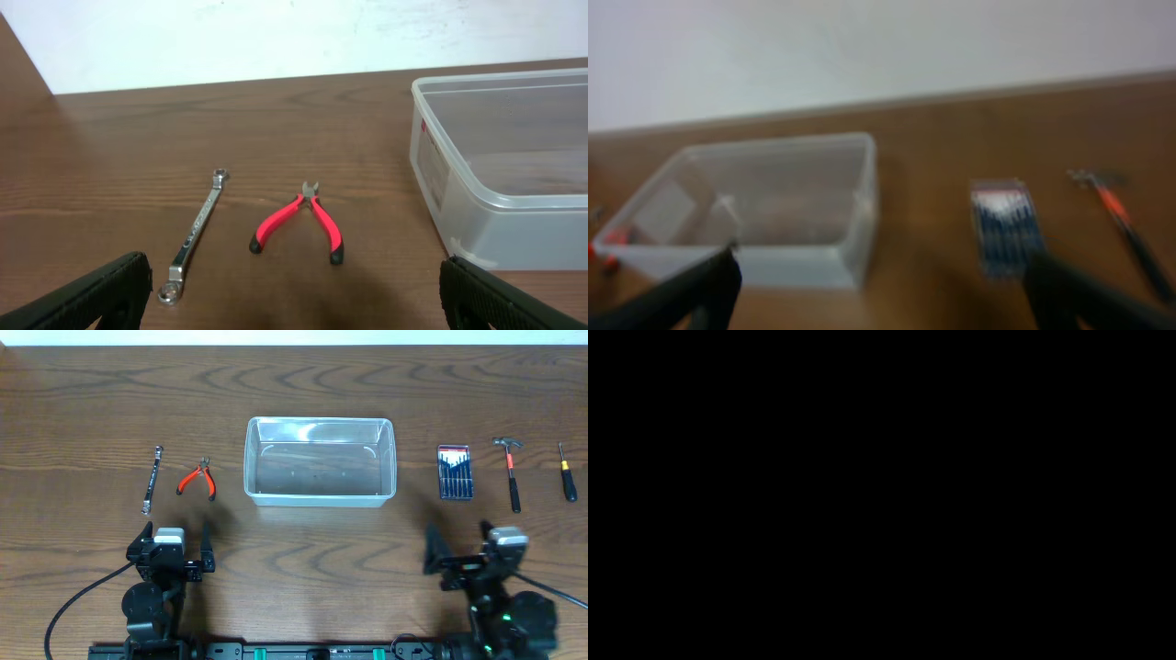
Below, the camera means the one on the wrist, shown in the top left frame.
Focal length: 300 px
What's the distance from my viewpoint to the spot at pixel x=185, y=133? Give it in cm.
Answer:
46.7 centimetres
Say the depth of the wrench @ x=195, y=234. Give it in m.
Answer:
0.300 metres
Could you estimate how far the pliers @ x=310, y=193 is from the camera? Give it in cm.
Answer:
33.4 centimetres
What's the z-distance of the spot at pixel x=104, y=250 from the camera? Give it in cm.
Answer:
30.2 centimetres
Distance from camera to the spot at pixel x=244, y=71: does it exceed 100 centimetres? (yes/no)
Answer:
No
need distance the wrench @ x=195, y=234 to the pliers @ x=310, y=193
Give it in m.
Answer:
0.128 metres
